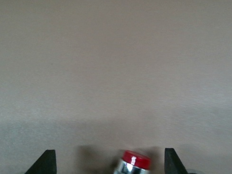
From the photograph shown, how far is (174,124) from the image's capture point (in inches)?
6.58

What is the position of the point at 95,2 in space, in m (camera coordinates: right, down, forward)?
(-0.022, -0.091, 0.198)

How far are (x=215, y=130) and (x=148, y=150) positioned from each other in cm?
6.3

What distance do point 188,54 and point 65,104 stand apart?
0.424ft

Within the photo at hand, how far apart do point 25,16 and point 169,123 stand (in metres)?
0.187

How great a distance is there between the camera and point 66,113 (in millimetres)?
177

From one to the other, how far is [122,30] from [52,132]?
12.1 centimetres

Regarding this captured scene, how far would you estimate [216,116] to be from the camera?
0.543 ft

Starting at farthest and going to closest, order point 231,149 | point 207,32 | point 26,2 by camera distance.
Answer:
point 26,2 → point 207,32 → point 231,149

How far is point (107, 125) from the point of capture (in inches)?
6.76

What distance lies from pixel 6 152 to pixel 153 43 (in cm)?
17.5

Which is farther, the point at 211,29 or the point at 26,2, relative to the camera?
the point at 26,2

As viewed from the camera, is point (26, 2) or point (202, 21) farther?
point (26, 2)

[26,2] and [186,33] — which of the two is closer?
[186,33]

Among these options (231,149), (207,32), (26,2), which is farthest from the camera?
(26,2)

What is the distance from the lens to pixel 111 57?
184 millimetres

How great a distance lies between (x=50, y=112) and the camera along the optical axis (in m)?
0.178

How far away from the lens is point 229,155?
158mm

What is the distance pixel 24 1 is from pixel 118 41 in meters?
0.118

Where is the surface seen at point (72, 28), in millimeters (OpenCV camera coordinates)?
(-46, -62, 194)

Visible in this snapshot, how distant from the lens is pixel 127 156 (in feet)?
0.498

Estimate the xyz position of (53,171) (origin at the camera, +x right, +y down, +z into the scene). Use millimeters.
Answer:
(-49, 68, 149)

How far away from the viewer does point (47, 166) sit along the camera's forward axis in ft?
0.447
